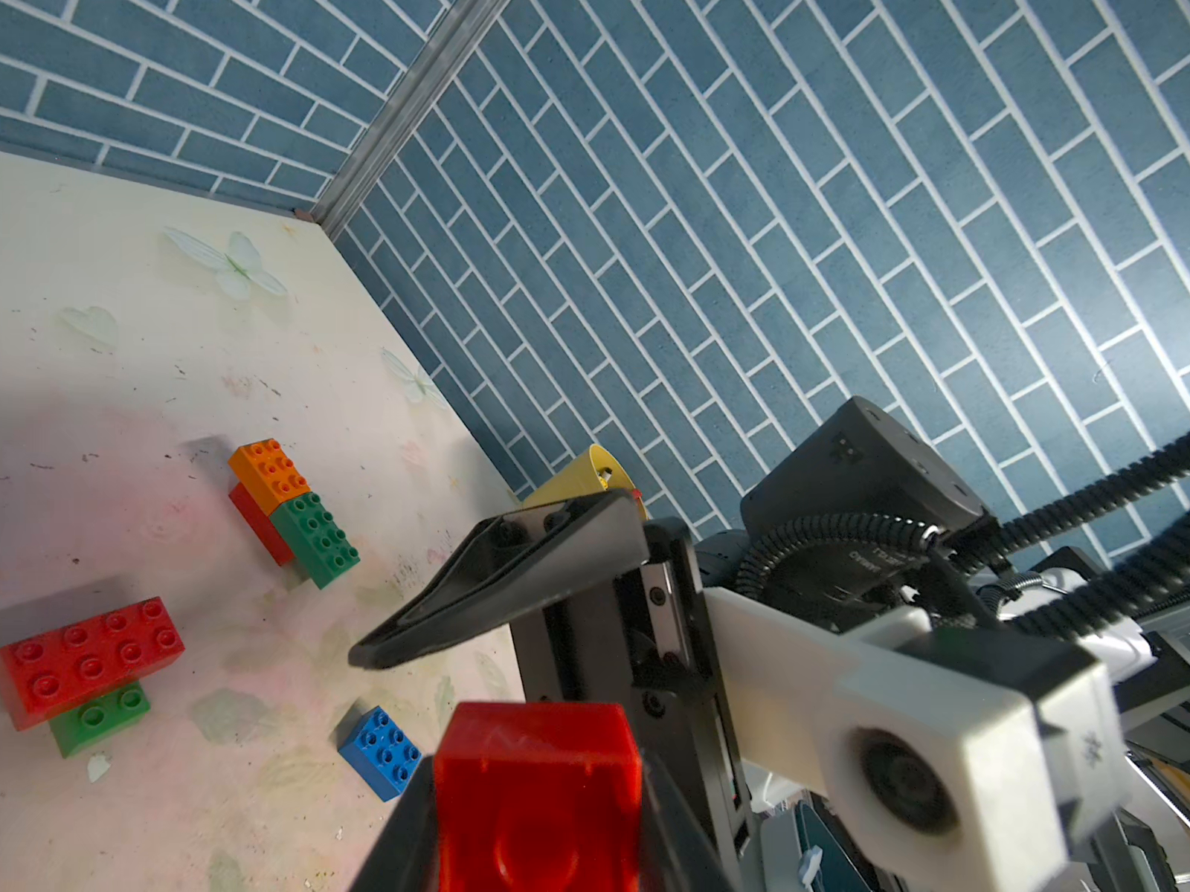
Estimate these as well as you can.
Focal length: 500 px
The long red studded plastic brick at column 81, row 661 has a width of 3.4 centimeters.
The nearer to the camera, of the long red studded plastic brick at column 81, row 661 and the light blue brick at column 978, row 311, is the long red studded plastic brick.
